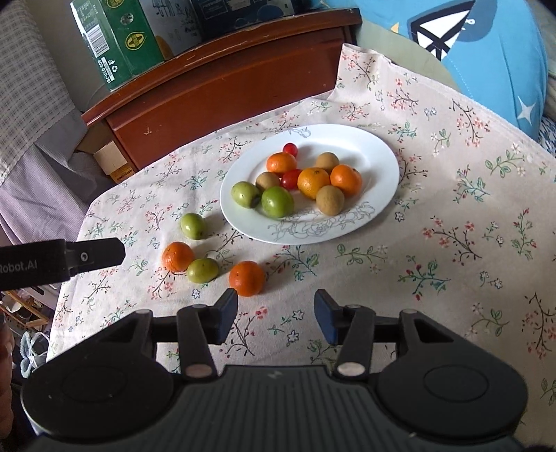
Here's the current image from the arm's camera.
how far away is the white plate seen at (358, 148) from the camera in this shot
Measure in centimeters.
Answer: 29.4 centimeters
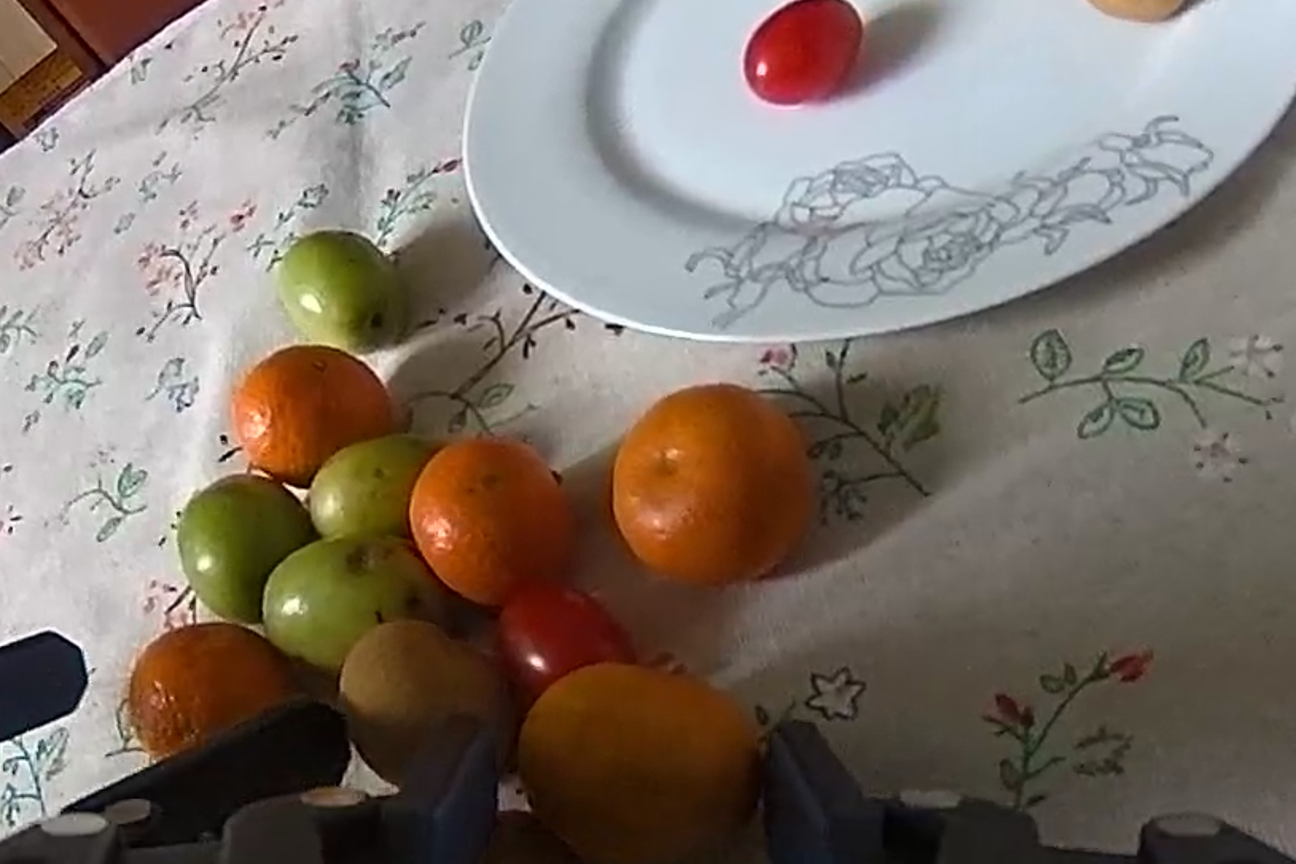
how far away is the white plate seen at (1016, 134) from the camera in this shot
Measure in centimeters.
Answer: 22.1 centimeters
